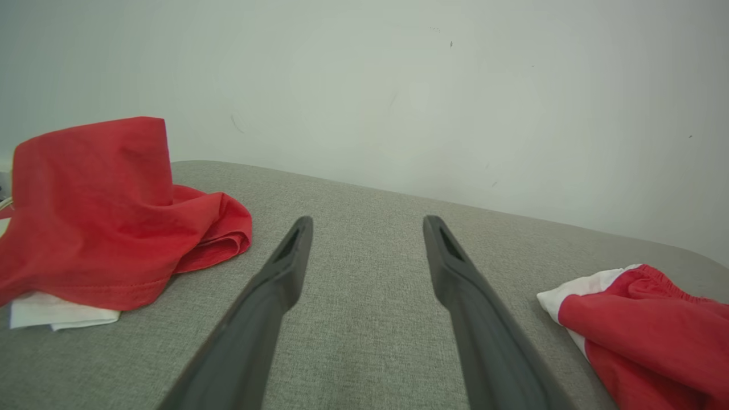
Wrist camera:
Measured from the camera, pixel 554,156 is 56 cm away.
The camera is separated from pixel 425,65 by 50 cm.
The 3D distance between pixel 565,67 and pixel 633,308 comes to 48 cm.
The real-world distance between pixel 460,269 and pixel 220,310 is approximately 18 cm.
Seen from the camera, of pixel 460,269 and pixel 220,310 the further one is pixel 220,310.
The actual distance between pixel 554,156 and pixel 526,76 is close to 18 cm.
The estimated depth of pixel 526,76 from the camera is 50 cm.
